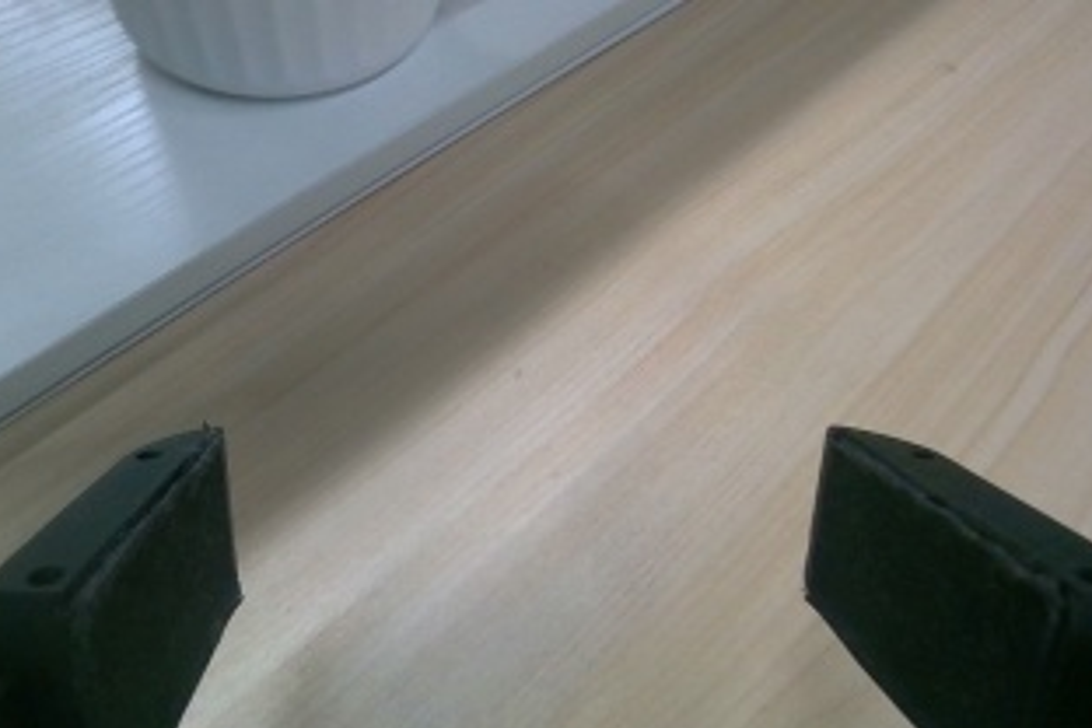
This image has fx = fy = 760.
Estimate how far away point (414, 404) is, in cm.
16.0
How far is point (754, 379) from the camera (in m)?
0.165
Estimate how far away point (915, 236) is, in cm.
18.8
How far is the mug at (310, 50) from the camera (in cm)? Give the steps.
Actual size: about 6.3 cm
Edges: (138, 50), (411, 50)
Size in the image = 411 - 138 = 273 px
Depth = focal length * actual size / size in the image = 760 * 6.3 / 273 = 17.5 cm
